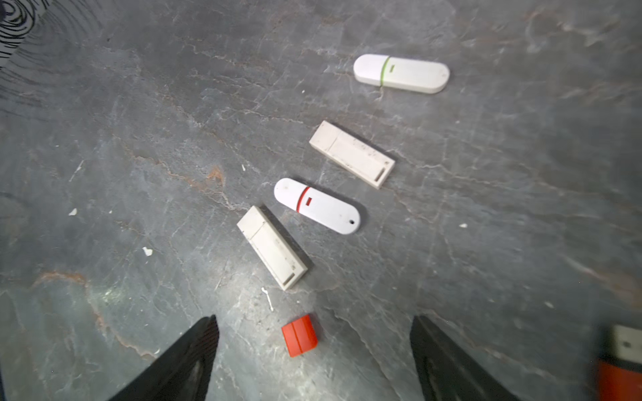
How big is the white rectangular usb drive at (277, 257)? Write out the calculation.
Physical span ≈ 5.6 cm
Opposite edges: (244, 215), (296, 281)
Span in pixels = √((296 - 244)² + (281 - 215)²) = 84 px
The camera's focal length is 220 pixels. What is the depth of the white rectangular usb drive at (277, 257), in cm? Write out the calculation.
Depth = focal length × physical span / span in pixels = 220 × 5.6 / 84 = 14.7 cm
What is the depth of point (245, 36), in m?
0.21
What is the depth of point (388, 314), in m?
0.12
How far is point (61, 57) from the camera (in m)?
0.31
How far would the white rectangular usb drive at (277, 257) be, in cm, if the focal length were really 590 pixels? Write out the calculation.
Depth = focal length × physical span / span in pixels = 590 × 5.6 / 84 = 39.3 cm
